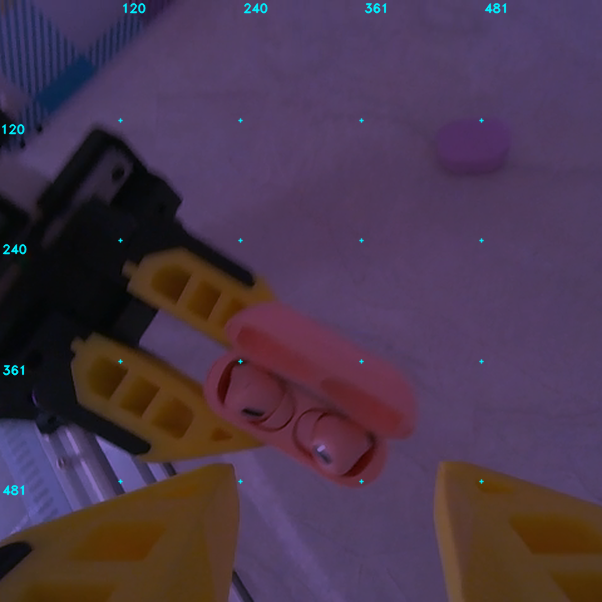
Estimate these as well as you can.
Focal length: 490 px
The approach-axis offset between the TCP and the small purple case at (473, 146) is 0.341 metres.
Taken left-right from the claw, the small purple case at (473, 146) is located 0.114 metres right.
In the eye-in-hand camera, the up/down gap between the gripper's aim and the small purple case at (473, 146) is 0.011 metres up.
